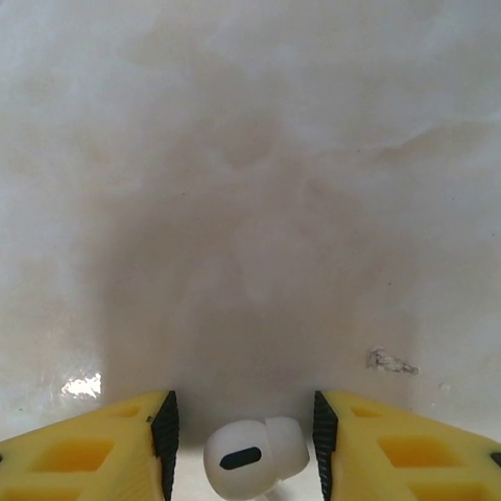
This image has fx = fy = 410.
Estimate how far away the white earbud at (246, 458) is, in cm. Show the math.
Physical size ≈ 2.2 cm
Endpoints: (206, 474), (303, 437)
Size in the image = sqrt((303 - 206)^2 + (474 - 437)^2) = 104 px
Distance = focal length * physical size / size in the image = 410 * 2.2 / 104 = 8.7 cm
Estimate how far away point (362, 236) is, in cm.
8.4
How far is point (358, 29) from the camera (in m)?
0.075
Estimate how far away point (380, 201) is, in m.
0.082
